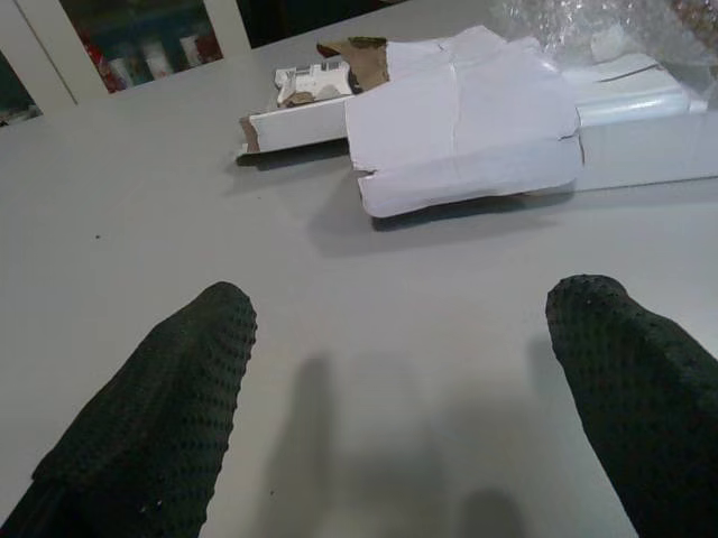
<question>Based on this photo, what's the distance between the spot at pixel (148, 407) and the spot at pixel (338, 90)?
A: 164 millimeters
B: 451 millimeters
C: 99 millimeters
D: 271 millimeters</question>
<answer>D</answer>
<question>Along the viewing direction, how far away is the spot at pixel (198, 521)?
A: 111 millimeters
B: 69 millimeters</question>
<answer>B</answer>
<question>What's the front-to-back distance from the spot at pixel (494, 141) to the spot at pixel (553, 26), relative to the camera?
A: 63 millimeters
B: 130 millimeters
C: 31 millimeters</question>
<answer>A</answer>
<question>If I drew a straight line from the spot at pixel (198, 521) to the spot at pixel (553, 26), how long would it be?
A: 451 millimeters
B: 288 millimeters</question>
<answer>B</answer>
